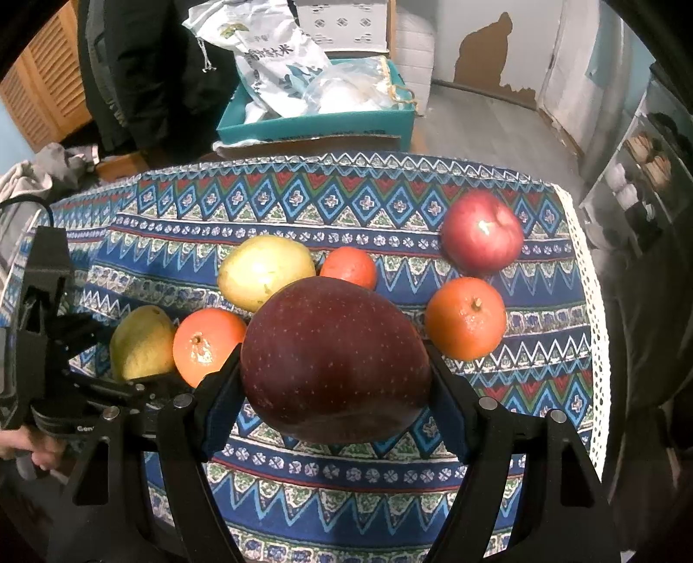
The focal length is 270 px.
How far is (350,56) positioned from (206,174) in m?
0.514

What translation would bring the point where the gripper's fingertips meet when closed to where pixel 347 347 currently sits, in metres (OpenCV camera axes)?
(0.002, -0.017, -0.052)

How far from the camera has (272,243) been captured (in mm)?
197

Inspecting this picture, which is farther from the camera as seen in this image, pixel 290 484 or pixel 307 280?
pixel 290 484

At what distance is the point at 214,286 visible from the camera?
0.246 meters

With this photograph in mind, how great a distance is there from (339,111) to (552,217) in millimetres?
372

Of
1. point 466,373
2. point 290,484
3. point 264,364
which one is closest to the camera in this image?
point 264,364

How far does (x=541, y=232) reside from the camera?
22.7 cm

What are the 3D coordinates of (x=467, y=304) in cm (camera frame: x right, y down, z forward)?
(9.1, 1.7, 16.8)

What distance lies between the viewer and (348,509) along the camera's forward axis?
14.1cm

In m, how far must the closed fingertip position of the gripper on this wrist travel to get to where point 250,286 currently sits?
0.091

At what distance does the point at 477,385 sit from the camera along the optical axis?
0.186 metres

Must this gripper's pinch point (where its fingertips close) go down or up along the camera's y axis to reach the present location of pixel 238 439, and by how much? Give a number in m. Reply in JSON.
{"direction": "down", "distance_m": 0.091}

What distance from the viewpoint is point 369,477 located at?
158 millimetres

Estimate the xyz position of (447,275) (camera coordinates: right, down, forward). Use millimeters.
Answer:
(104, -5, 234)

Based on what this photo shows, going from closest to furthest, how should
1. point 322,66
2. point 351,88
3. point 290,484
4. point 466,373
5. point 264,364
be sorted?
1. point 264,364
2. point 290,484
3. point 466,373
4. point 351,88
5. point 322,66

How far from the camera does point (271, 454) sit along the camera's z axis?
0.560 ft

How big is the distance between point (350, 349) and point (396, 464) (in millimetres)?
152

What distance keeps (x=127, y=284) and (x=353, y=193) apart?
0.902 ft

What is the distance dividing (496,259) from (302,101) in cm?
44.7

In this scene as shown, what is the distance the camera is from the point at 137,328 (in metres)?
0.168

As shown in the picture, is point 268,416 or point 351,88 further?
point 351,88

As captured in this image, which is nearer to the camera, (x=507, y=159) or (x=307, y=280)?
(x=307, y=280)

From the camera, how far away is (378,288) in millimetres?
236

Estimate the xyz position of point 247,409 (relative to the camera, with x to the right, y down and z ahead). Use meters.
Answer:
(-0.072, 0.106, 0.193)

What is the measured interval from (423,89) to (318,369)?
1141mm

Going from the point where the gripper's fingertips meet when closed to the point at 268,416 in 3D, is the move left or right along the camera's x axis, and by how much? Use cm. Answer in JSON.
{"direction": "left", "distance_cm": 2.4}
